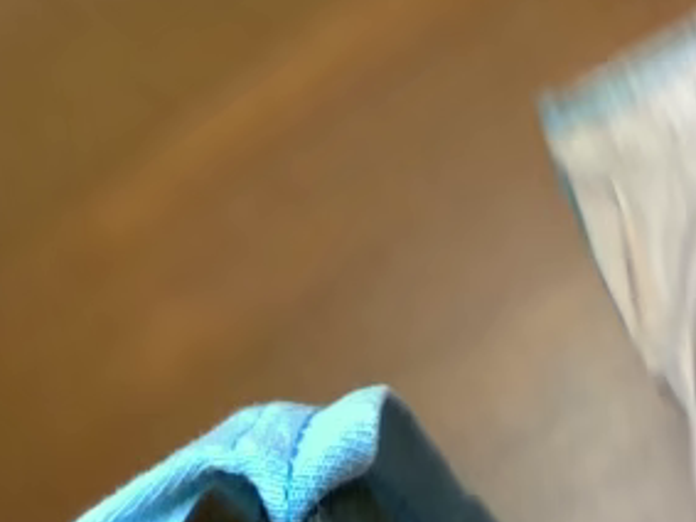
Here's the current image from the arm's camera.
farther object (the spot at 365,316 | the spot at 598,469) = the spot at 365,316
the spot at 13,151 depth estimate = 30.5in
lens-to-spot at 84,422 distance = 28.6in
distance camera to the spot at 328,173 = 28.0in
distance between the spot at 84,422 and the spot at 328,173 = 12.5in
dist the spot at 598,469 to the spot at 60,429 = 18.5in
